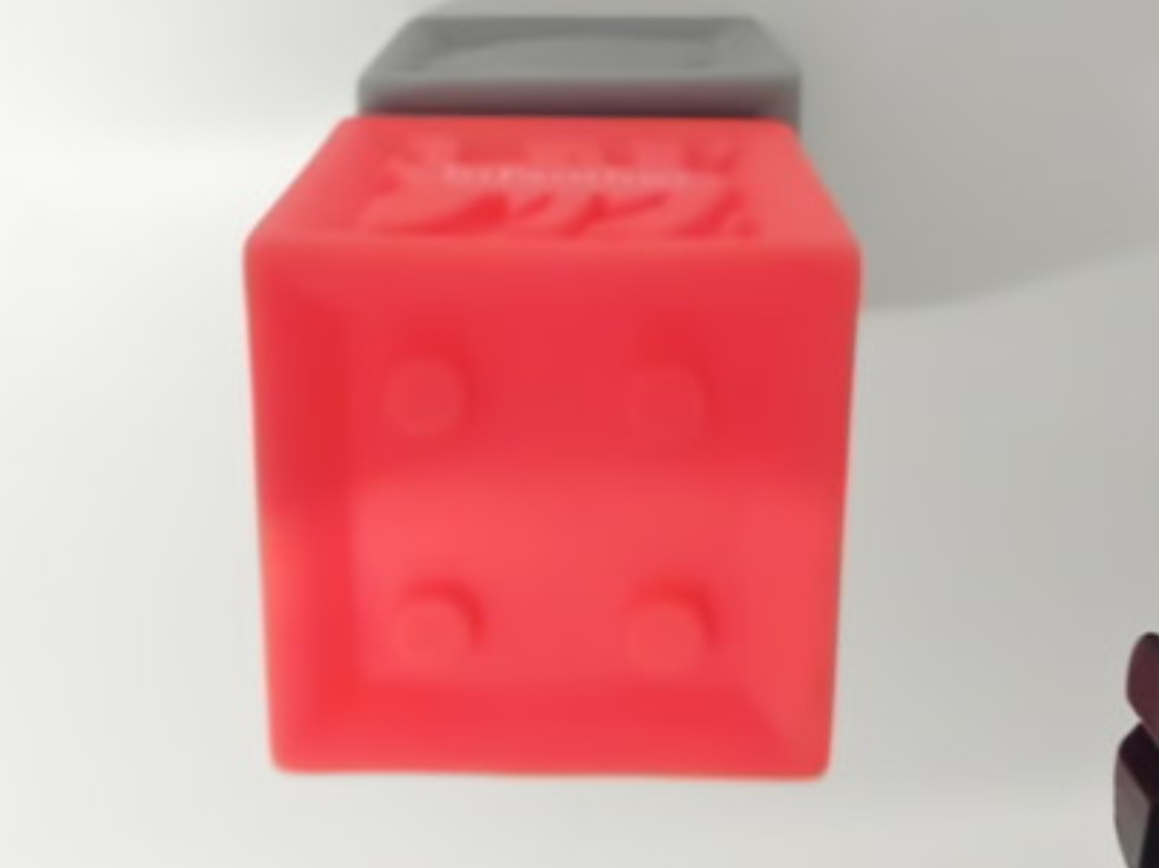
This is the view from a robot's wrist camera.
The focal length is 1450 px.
**Question:** need width of the red cube
**Answer:** ~53 mm

